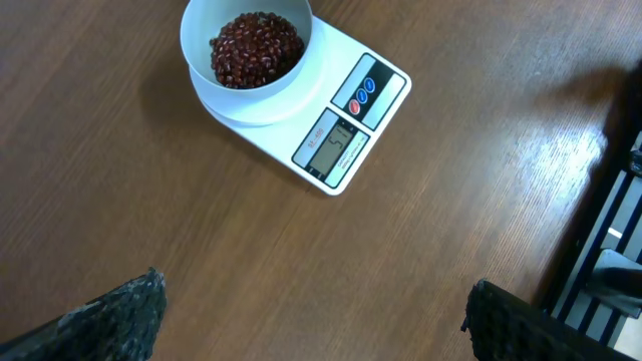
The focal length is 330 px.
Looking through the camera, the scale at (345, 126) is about 34.0 centimetres away.
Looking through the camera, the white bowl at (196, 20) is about 30.4 centimetres away.
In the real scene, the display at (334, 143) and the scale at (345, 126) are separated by 2.2 centimetres, point to point.
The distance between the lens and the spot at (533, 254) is 32.9 centimetres.
